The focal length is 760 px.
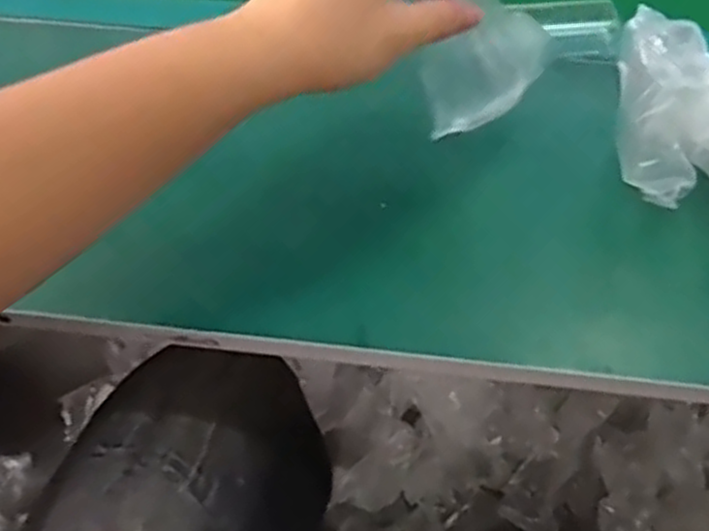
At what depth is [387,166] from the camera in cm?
51.7

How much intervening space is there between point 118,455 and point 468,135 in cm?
31.1

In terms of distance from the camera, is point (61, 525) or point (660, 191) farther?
point (61, 525)

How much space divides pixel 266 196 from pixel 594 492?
2.417 feet

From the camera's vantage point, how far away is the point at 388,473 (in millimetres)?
1051

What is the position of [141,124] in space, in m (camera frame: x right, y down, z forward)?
(-0.098, -0.068, 0.372)

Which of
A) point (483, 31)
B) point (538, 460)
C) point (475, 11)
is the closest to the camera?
point (475, 11)

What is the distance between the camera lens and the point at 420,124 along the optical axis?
0.50 m

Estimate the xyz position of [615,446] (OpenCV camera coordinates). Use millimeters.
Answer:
(372, 254, 1045)

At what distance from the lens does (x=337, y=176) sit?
51.8 centimetres

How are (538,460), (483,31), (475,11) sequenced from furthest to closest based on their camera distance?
(538,460)
(483,31)
(475,11)

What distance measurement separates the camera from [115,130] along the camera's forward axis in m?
0.37

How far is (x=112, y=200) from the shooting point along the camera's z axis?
0.39 m

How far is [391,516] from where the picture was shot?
105.7 centimetres

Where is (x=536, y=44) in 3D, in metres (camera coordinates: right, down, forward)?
(0.120, -0.145, 0.476)

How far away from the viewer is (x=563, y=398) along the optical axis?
3.575 feet

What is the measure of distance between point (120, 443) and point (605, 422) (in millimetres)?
764

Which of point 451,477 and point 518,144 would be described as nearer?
point 518,144

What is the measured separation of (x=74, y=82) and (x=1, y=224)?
0.238ft

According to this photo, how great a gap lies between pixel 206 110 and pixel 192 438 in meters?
0.24

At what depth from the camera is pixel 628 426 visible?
3.512ft

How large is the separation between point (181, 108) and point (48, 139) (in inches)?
2.33
